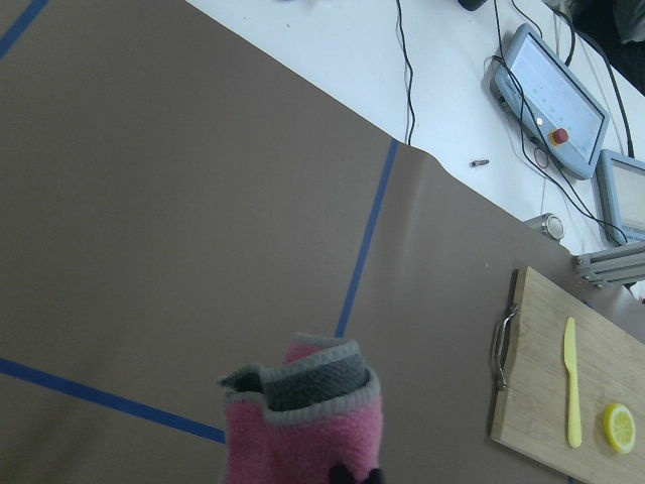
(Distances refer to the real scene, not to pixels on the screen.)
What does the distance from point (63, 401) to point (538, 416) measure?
0.537 m

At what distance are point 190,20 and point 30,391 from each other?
39.1 centimetres

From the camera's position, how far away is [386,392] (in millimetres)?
512

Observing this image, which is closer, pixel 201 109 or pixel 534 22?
pixel 201 109

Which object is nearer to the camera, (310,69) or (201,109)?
(201,109)

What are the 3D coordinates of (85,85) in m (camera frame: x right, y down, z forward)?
(-0.220, -0.147, 0.432)

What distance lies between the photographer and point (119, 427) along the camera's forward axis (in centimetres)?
38.0

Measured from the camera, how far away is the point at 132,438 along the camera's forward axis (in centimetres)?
38.3

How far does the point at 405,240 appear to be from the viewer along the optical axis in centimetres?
57.7

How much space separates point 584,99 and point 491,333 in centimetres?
68.8

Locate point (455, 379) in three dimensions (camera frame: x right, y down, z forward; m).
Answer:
(0.158, 0.162, 0.563)

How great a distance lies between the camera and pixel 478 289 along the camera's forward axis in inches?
24.33

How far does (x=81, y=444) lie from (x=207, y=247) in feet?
0.631

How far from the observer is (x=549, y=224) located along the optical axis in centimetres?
82.2

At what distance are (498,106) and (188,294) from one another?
73.9cm

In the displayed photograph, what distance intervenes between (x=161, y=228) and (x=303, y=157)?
181mm

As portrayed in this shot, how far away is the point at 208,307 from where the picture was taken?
43.9cm

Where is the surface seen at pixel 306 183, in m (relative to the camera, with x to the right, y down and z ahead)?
(-0.018, -0.069, 0.526)

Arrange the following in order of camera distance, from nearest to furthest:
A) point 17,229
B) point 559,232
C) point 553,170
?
point 17,229
point 559,232
point 553,170

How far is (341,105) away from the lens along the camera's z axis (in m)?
0.577

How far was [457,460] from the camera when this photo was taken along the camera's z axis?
537 mm

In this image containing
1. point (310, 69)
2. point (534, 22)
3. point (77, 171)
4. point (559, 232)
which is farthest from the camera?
point (534, 22)

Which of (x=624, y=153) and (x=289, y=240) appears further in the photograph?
(x=624, y=153)
